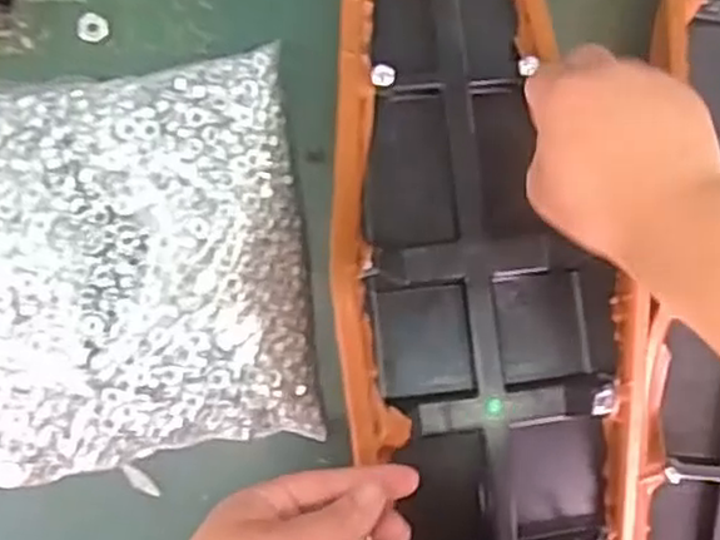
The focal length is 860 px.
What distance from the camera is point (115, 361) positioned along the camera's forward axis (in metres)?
0.54

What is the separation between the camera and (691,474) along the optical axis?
1.781 ft

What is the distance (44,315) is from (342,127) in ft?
0.68

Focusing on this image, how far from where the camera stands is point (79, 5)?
0.59 metres

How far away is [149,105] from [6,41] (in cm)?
11.2

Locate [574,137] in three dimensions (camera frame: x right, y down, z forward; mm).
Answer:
(104, -64, 409)

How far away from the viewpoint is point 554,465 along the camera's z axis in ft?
1.81

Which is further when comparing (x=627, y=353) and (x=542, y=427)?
(x=542, y=427)

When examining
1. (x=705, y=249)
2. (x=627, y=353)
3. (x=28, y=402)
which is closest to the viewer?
(x=705, y=249)

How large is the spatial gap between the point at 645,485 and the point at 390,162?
268 mm

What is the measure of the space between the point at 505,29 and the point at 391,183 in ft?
0.41

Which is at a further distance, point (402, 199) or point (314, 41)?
point (314, 41)

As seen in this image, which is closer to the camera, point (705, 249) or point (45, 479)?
point (705, 249)

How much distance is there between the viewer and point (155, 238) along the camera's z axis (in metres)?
0.55

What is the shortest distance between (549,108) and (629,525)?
0.28 meters

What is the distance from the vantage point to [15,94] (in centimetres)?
56.0

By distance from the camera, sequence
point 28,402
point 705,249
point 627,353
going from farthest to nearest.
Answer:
point 28,402, point 627,353, point 705,249

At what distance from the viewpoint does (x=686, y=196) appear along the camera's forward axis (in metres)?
0.38

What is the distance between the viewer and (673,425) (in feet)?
1.82

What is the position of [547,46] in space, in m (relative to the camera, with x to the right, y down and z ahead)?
(0.121, -0.144, 0.549)

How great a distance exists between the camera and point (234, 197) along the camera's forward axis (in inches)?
21.44

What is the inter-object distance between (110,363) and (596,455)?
0.31m

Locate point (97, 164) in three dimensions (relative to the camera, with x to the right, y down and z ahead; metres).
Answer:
(-0.156, -0.063, 0.547)
